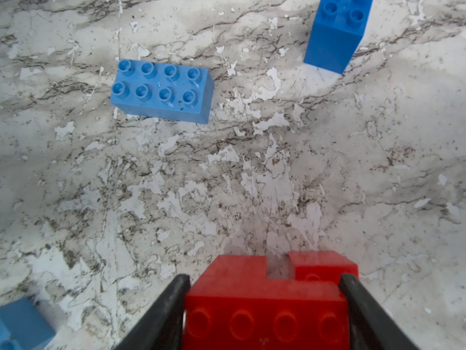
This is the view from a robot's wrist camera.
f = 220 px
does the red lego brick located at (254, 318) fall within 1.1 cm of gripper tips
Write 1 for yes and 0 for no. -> 0
